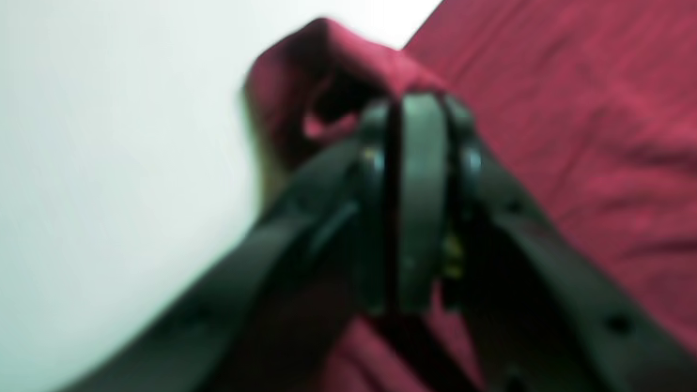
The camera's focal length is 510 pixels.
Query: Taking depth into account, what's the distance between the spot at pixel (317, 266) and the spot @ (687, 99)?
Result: 0.151 m
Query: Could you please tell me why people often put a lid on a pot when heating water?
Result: A lid keeps heat and steam in, so the water boils sooner.
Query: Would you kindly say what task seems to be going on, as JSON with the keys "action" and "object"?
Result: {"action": "gripping or handling", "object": "cloth"}
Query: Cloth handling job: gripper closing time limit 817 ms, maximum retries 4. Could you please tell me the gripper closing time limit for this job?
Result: The gripper closing time limit is 817 ms.
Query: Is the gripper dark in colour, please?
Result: Yes, it is.
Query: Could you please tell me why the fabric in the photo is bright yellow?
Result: The fabric is actually a dark red or maroon, not bright yellow.
